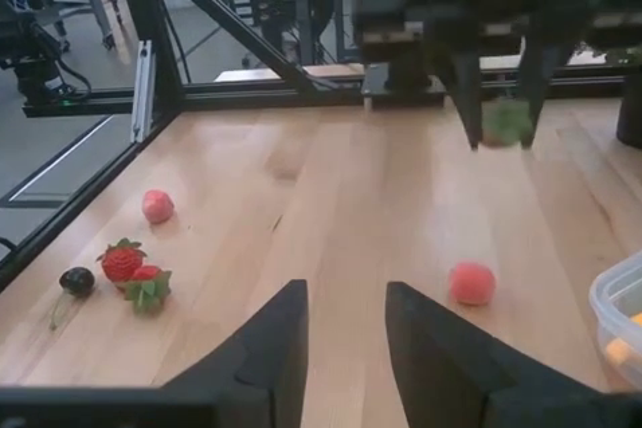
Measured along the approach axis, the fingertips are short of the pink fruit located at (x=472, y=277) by 180 mm.
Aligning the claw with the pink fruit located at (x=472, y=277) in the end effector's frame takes 108 mm right and 75 mm down.
